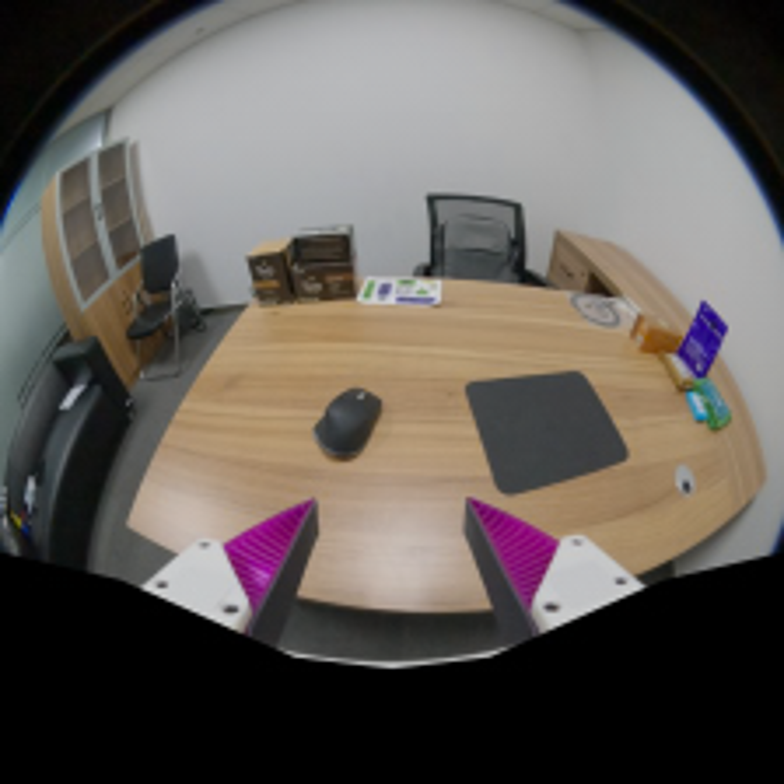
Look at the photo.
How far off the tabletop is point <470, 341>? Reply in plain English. It's 0.0 cm up.
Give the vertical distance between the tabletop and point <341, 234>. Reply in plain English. It's 16.7 cm up.
